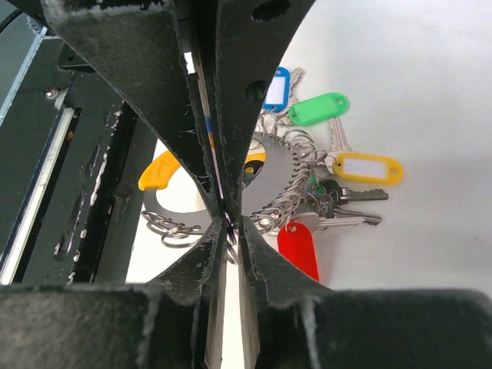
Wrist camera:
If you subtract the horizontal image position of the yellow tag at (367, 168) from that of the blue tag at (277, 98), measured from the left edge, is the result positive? no
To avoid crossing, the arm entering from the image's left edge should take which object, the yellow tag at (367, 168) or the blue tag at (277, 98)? the blue tag
